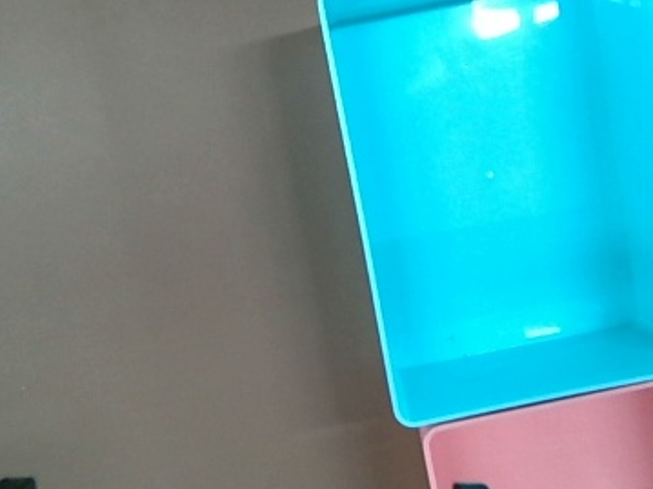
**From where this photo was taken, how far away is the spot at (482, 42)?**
approximately 0.582 metres

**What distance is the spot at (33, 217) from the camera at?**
approximately 0.583 metres

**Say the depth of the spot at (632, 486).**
approximately 0.637 metres

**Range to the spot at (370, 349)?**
approximately 0.611 metres

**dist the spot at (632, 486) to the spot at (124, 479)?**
approximately 0.452 metres

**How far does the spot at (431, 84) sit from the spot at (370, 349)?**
approximately 0.230 metres

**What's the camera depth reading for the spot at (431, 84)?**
approximately 0.585 metres

